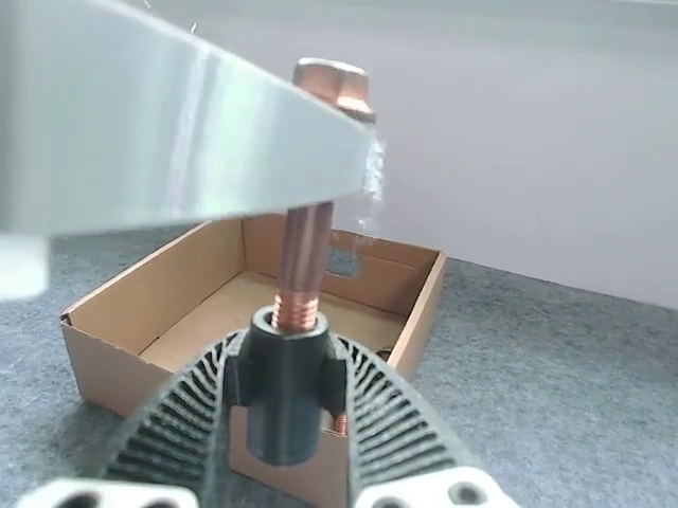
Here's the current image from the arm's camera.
Operator: 300mm: is the black sleeve @ (x=281, y=407) farther than that from the camera?
Robot: No
Operator: is the surface at (x=242, y=153) closer than 200mm to the camera
Robot: Yes
Operator: Along the viewing direction, how far away is the surface at (x=554, y=386)?
Robot: 332mm from the camera.
Operator: i need the depth for the surface at (x=94, y=469)
Robot: Roughly 77mm from the viewpoint.
